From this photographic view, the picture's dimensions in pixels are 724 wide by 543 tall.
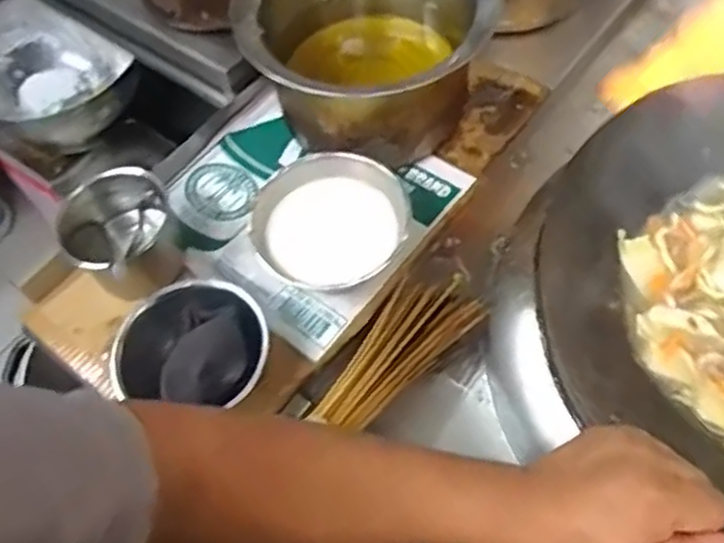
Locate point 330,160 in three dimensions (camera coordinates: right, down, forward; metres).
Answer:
(-0.035, -0.123, 0.757)

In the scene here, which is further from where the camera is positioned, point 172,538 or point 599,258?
point 599,258

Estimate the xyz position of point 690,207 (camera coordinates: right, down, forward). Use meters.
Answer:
(0.324, -0.063, 0.674)

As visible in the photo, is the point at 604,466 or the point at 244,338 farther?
the point at 244,338

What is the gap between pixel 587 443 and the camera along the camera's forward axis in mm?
445

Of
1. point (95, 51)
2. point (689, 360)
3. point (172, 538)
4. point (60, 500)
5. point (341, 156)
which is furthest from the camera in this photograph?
point (95, 51)

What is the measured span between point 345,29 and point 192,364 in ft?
1.574

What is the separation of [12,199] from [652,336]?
1.525 meters

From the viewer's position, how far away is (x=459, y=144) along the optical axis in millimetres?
845

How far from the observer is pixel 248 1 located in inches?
30.44

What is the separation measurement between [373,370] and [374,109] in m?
0.285

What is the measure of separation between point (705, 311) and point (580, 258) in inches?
4.73

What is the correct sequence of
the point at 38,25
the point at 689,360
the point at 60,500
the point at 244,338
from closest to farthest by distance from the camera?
the point at 60,500 < the point at 689,360 < the point at 244,338 < the point at 38,25

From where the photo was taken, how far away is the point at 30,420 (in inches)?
12.93

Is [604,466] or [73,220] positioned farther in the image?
[73,220]

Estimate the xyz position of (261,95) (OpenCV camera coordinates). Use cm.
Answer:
(-13.1, -22.9, 89.3)

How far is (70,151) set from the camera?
4.790ft

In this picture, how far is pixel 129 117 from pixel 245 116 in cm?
65.8

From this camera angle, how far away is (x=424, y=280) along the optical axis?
763mm

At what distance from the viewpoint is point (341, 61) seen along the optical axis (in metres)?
0.905

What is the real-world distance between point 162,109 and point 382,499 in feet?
4.024

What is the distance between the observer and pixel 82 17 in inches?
41.16

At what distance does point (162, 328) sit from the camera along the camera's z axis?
712 millimetres
